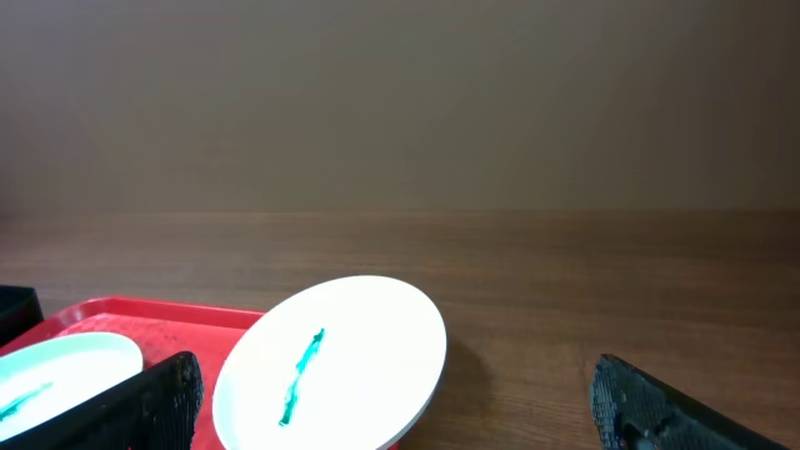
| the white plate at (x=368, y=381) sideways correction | left 2.3 cm |
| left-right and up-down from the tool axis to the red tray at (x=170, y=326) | left 23.8 cm and down 20.2 cm |
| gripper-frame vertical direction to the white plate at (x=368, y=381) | down |
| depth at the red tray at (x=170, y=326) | 42.2 cm |
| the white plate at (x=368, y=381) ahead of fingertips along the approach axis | 16.2 cm |
